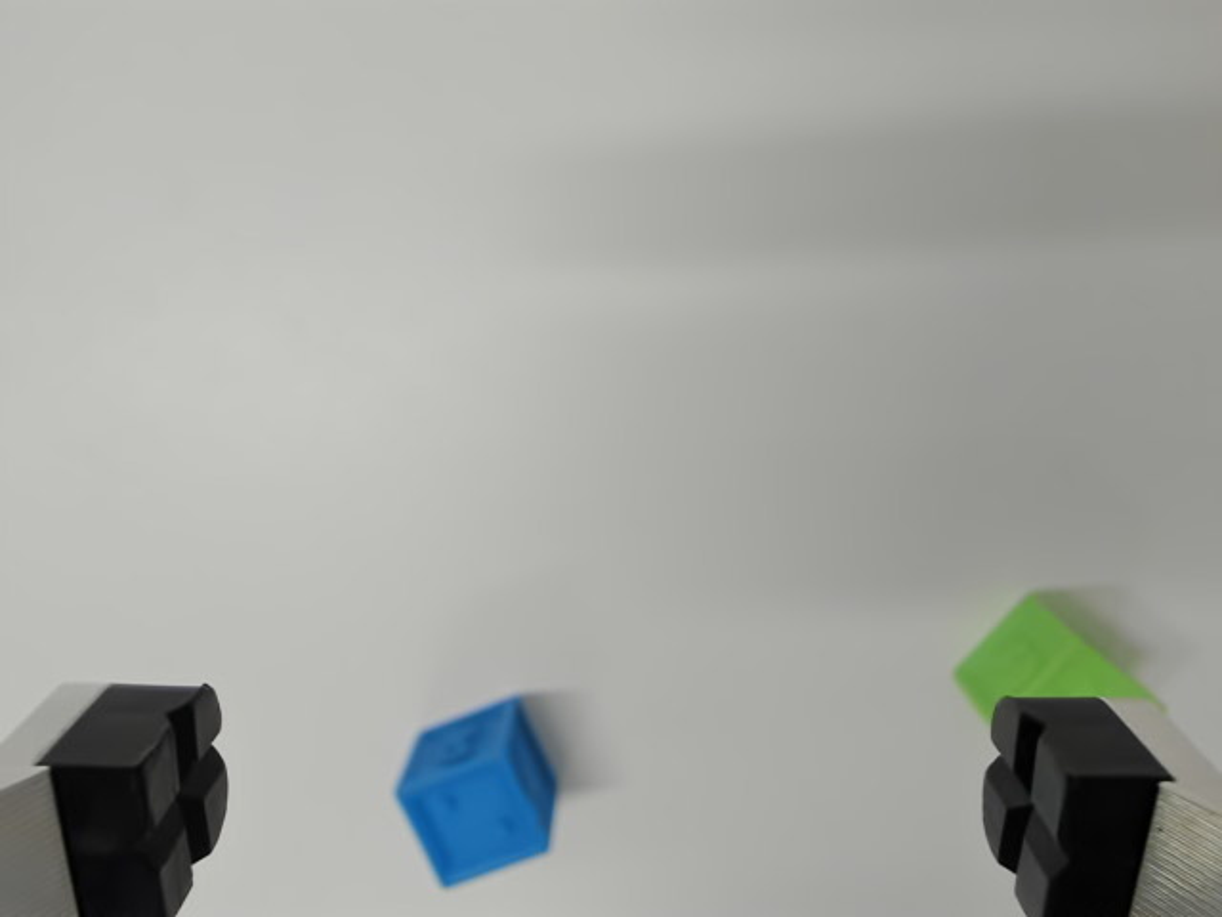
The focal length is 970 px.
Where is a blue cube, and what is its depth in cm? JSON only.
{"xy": [478, 789], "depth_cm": 43.3}
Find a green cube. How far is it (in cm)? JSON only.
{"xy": [1039, 660], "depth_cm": 41.0}
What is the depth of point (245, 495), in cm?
45.1
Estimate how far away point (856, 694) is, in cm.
46.9
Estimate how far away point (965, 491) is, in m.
0.445
